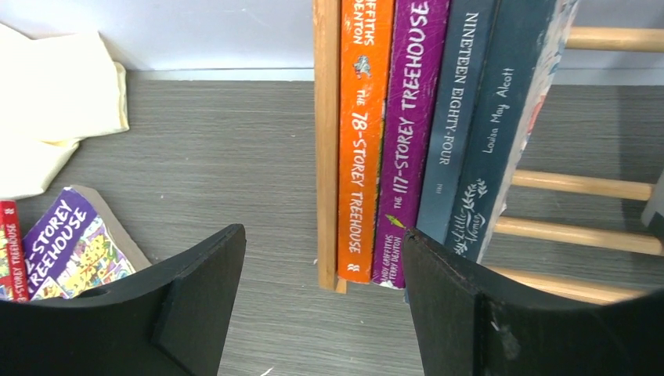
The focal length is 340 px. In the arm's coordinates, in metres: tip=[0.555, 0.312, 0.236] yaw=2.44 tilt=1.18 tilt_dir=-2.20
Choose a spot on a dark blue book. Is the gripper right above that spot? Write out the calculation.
Dark blue book: pixel (533, 23)
Going straight down, the gripper lands at: (341, 253)
Gap right in the picture ≈ 0.093 m
Gap up in the picture ≈ 0.080 m
Picture right, in the arm's axes = (cos(yaw), sin(yaw)) = (cos(2.44), sin(2.44)) = (-0.764, 0.645)
Picture up, in the arm's axes = (-sin(yaw), cos(yaw)) = (-0.645, -0.764)
Move = gap right * picture right + gap up * picture up = 0.093 * (-0.764, 0.645) + 0.080 * (-0.645, -0.764) = (-0.123, -0.001) m
Target = tip + move = (0.555, 0.312) + (-0.123, -0.001) = (0.432, 0.311) m
Distance to move = sqrt((-0.123)^2 + (-0.001)^2) = 0.123 m
Lined up (within 0.02 m)? 0.123 >= 0.02, so no
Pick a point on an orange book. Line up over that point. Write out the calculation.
Orange book: pixel (367, 15)
Going straight down, the gripper lands at: (341, 253)
Gap right in the picture ≈ 0.024 m
Gap up in the picture ≈ 0.089 m
Picture right, in the arm's axes = (cos(yaw), sin(yaw)) = (cos(2.44), sin(2.44)) = (-0.764, 0.645)
Picture up, in the arm's axes = (-sin(yaw), cos(yaw)) = (-0.645, -0.764)
Move = gap right * picture right + gap up * picture up = 0.024 * (-0.764, 0.645) + 0.089 * (-0.645, -0.764) = (-0.076, -0.053) m
Target = tip + move = (0.555, 0.312) + (-0.076, -0.053) = (0.479, 0.259) m
Distance to move = sqrt((-0.076)^2 + (-0.053)^2) = 0.093 m
Lined up already (within 0.02 m)? 0.093 >= 0.02, so no
